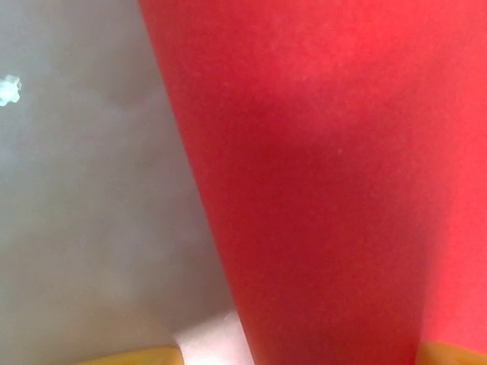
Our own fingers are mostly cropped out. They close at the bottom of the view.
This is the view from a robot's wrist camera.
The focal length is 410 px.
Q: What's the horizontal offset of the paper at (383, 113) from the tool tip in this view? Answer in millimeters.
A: 17 mm to the right
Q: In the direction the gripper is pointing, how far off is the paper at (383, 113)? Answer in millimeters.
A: approximately 13 mm
